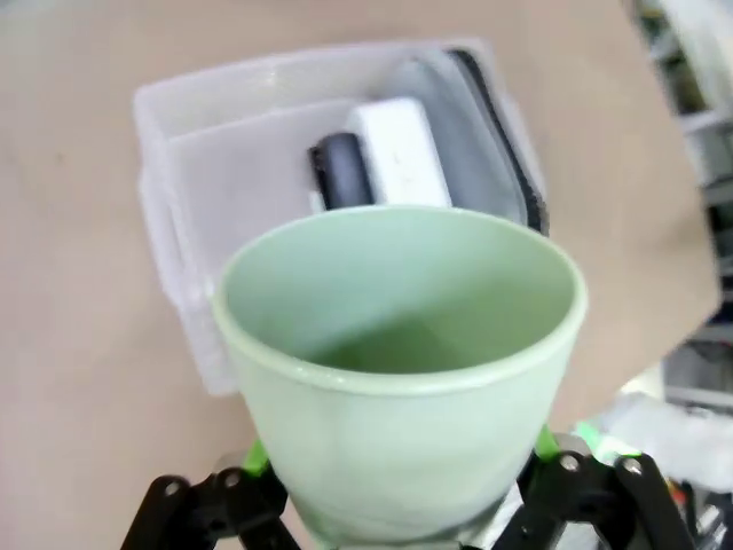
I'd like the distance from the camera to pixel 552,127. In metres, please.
0.43
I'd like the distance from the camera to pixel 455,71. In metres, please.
0.28
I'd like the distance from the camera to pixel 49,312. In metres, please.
0.28
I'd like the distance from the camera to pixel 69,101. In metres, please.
0.28
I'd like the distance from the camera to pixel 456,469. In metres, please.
0.07
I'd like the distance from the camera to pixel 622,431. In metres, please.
0.55
